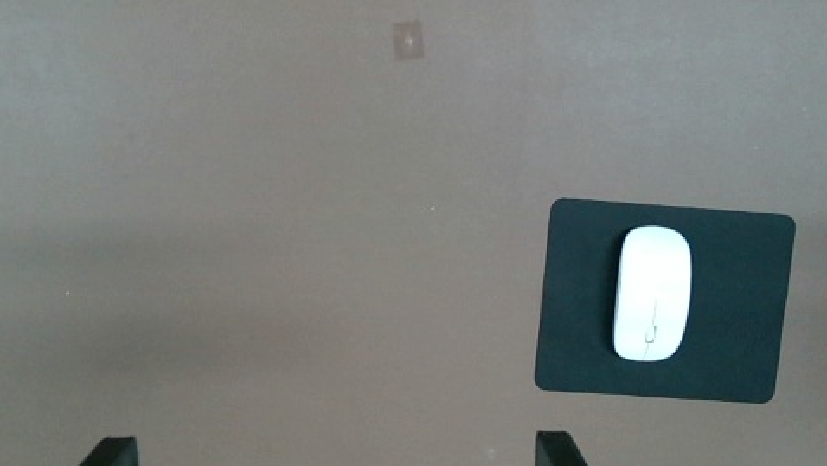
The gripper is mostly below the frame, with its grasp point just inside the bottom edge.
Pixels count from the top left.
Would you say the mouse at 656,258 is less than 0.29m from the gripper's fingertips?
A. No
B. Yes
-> A
